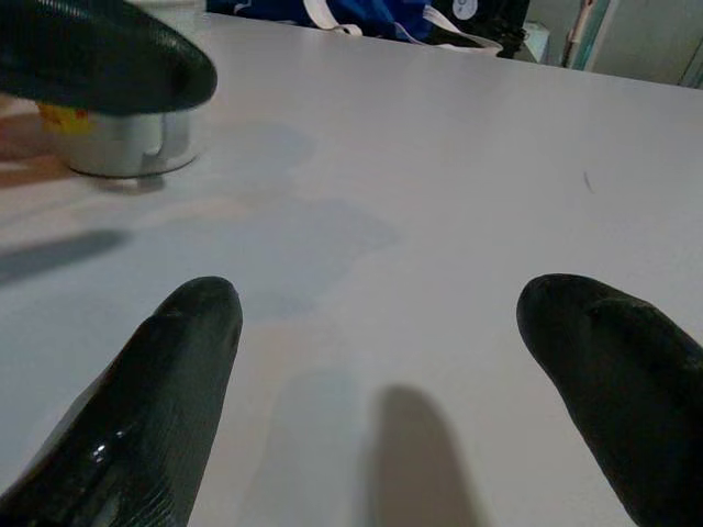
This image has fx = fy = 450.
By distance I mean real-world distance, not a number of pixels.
Q: distance between point (209,346) and point (66,240)?
about 11.6 cm
How long would a straight line from point (314,150) to point (164,125) be?
about 8.3 cm
distance camera point (10,367)
about 11.6 cm
From the viewpoint of this shot, is point (209,346) under 5 cm away? Yes or no?
no
Point (10,367) from point (90,178), distance?
about 11.3 cm
the depth at point (90,178)?
about 20.3 cm
